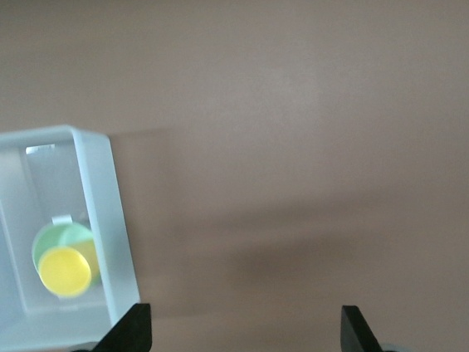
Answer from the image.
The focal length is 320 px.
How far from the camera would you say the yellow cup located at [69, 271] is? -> 19.2 inches
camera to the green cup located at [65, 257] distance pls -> 19.1 inches
